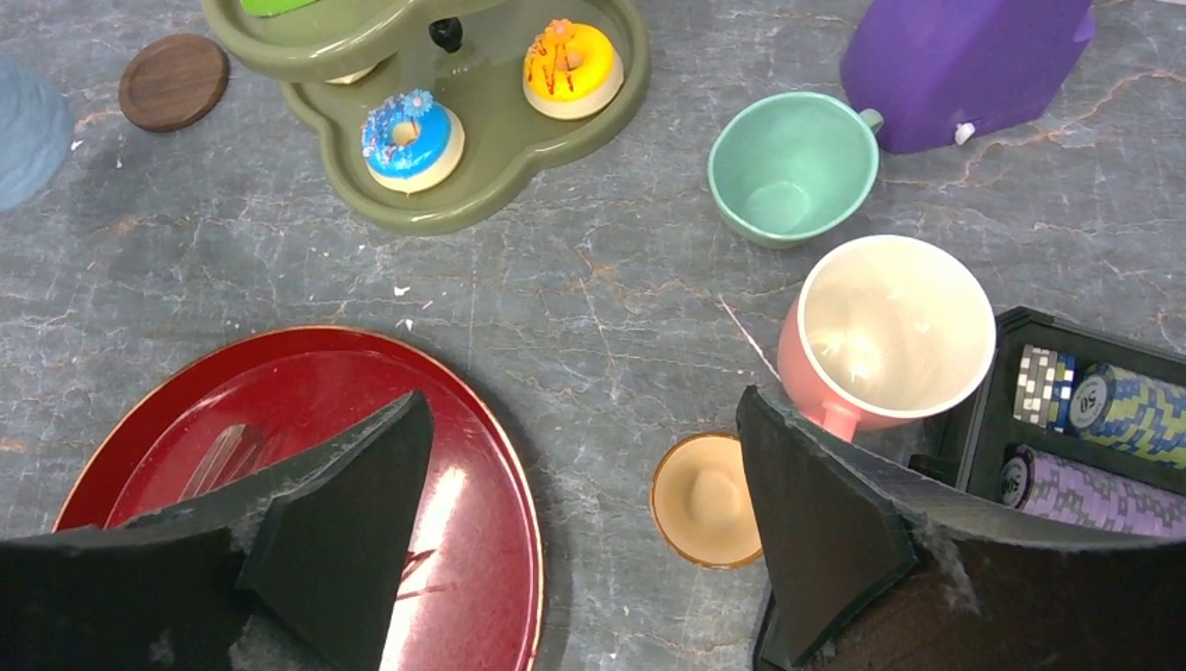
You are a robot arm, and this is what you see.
Q1. Compare the depth of the mug seen at (887,341) and the blue-iced sprinkle donut seen at (397,160). Which is farther?
A1. blue-iced sprinkle donut

Q2. What width must the gripper clear to close on the blue-iced sprinkle donut seen at (397,160) (mm)? No need to be exact.
A2. 61

Q3. Camera-to-plate seen at (298,380) range (mm)? No need to be exact.
A3. 391

